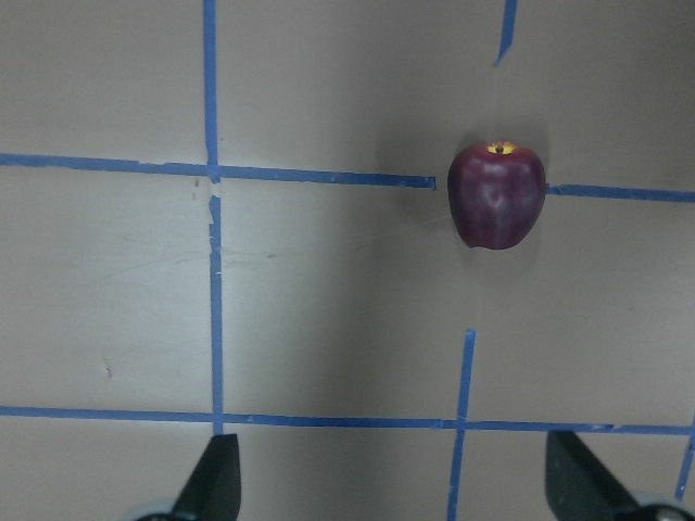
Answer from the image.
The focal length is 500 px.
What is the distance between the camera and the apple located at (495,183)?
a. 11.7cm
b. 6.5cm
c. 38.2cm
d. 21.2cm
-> c
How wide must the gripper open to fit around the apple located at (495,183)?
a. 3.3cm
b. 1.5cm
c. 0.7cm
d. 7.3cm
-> d
